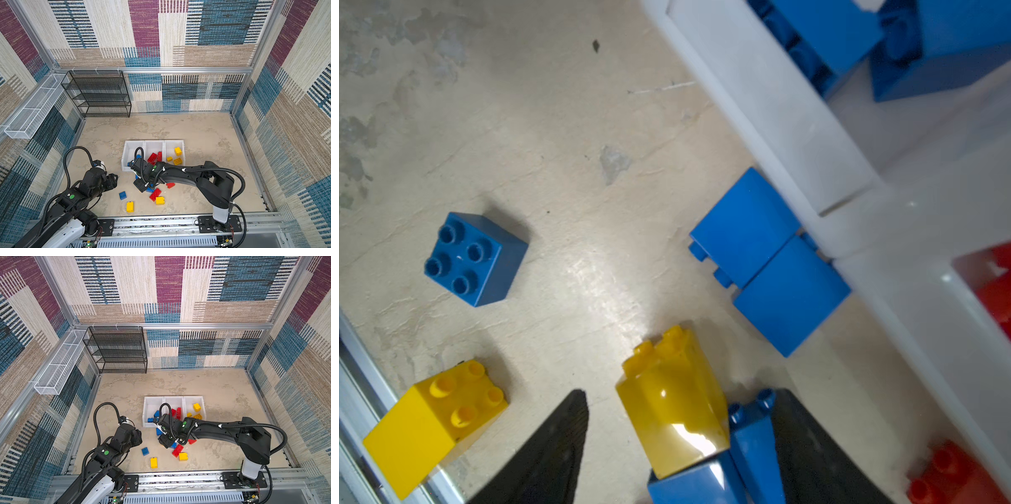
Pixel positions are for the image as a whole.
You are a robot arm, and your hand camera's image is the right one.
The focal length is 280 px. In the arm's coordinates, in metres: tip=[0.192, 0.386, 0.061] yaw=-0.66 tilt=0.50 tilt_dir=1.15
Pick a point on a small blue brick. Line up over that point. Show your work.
Small blue brick: at (755, 436)
Where the gripper would land: (683, 384)
Error right in the picture ≈ 0.029 m
Error up in the picture ≈ -0.027 m
Picture right, in the arm's axes = (cos(yaw), sin(yaw)) = (cos(-0.66), sin(-0.66)) = (0.790, -0.613)
Picture up, in the arm's axes = (-sin(yaw), cos(yaw)) = (0.613, 0.790)
Move = error right × picture right + error up × picture up = 0.029 × (0.790, -0.613) + (-0.027) × (0.613, 0.790) = (0.006, -0.039) m
Goal = tip + move = (0.192, 0.386) + (0.006, -0.039) = (0.198, 0.347) m
Distance to move = √(0.006² + (-0.039)²) = 0.039 m
Lined up before moving (within 0.02 m)? 0.039 ≥ 0.02, so no
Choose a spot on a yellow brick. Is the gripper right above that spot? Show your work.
Yellow brick: at (674, 405)
Where the gripper would land: (683, 384)
Error right in the picture ≈ -0.004 m
Error up in the picture ≈ -0.008 m
Picture right, in the arm's axes = (cos(yaw), sin(yaw)) = (cos(-0.66), sin(-0.66)) = (0.790, -0.613)
Picture up, in the arm's axes = (-sin(yaw), cos(yaw)) = (0.613, 0.790)
Move = error right × picture right + error up × picture up = -0.004 × (0.790, -0.613) + (-0.008) × (0.613, 0.790) = (-0.008, -0.004) m
Goal = tip + move = (0.192, 0.386) + (-0.008, -0.004) = (0.184, 0.382) m
Distance to move = √((-0.008)² + (-0.004)²) = 0.009 m
Lined up (within 0.02 m)? 0.009 < 0.02, so yes
